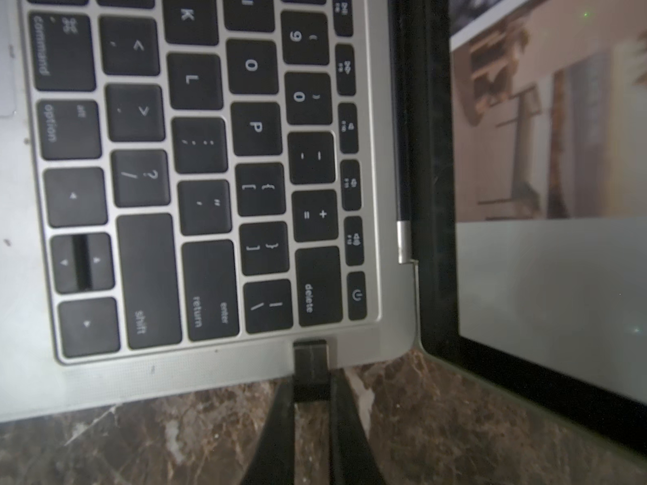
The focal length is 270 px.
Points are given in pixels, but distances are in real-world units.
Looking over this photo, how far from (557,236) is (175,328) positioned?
11.0 cm

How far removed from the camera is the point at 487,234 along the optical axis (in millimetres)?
82

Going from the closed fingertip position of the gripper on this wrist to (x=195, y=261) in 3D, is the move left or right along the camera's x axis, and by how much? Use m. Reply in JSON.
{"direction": "left", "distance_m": 0.039}

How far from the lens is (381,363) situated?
4.49 inches

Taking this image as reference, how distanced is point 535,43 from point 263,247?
0.289 ft

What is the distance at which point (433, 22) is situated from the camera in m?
0.089

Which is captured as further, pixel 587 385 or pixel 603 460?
pixel 603 460

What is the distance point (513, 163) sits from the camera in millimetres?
74

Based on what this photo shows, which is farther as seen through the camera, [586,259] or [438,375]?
[438,375]

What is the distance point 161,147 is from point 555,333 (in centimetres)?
12.0

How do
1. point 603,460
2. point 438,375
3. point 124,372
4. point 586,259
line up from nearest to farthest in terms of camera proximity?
point 586,259
point 124,372
point 438,375
point 603,460

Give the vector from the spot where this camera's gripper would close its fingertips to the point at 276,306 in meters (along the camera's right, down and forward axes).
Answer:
(-0.013, -0.029, -0.001)

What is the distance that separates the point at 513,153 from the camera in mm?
74

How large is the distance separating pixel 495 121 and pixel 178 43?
0.098 metres

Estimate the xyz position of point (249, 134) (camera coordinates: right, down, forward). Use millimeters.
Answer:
(-25, -34, 90)

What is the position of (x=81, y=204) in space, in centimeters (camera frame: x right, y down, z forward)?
(-7.4, -1.1, 8.0)

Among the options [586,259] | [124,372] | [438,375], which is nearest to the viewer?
[586,259]

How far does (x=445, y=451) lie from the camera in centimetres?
12.3

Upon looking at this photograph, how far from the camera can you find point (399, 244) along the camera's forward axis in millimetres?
103

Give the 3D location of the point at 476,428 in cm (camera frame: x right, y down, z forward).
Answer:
(6.9, 7.8, 12.6)

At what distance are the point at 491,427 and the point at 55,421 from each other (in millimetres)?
173

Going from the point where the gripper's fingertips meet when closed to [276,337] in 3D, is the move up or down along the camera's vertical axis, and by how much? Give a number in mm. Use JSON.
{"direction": "up", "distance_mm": 19}

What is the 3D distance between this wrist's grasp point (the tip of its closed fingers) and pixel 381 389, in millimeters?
34

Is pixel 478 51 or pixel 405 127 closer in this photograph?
pixel 478 51

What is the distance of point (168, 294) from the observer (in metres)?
0.086

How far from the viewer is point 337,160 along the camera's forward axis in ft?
0.317

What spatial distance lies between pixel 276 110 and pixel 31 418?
0.126 meters
